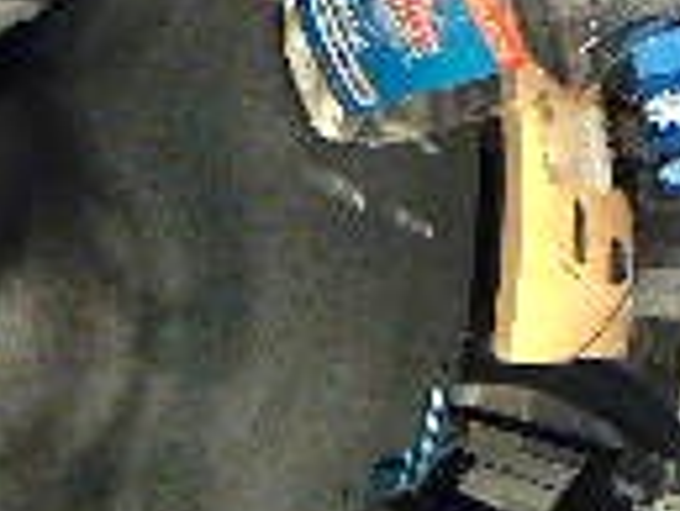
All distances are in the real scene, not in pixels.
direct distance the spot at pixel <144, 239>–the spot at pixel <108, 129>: 52 mm
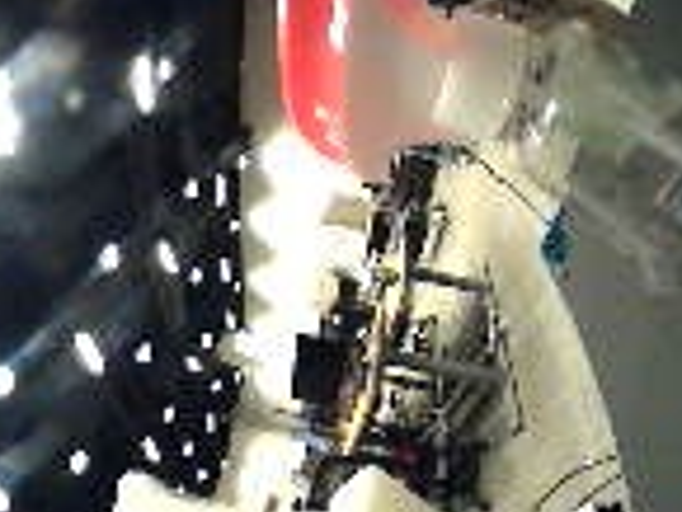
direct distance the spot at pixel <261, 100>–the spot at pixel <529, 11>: 5111 mm
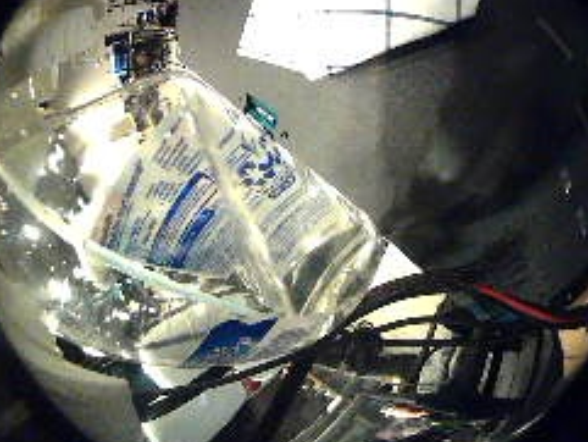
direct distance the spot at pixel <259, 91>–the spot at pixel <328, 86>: 137 mm
